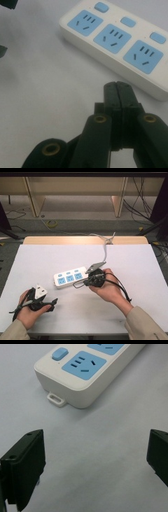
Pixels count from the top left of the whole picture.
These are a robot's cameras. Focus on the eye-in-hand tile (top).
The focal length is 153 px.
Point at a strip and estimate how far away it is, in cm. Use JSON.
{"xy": [129, 49], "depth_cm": 17.2}
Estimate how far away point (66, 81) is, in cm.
19.0
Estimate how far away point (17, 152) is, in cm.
15.7
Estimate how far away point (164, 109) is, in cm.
17.3
